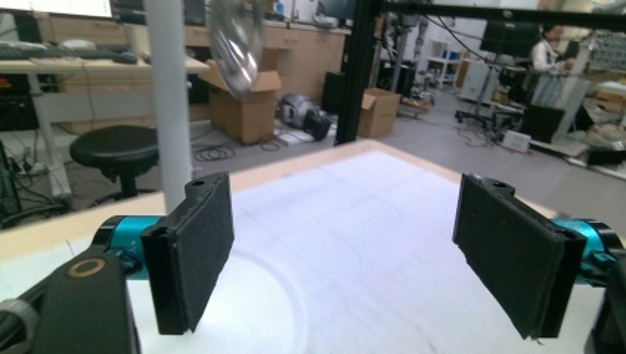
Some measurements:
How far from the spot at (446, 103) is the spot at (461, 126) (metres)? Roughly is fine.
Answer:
1.0 m
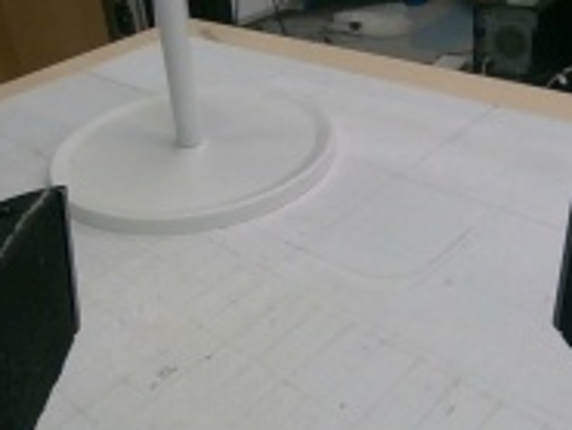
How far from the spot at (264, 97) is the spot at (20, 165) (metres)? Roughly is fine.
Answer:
0.2 m
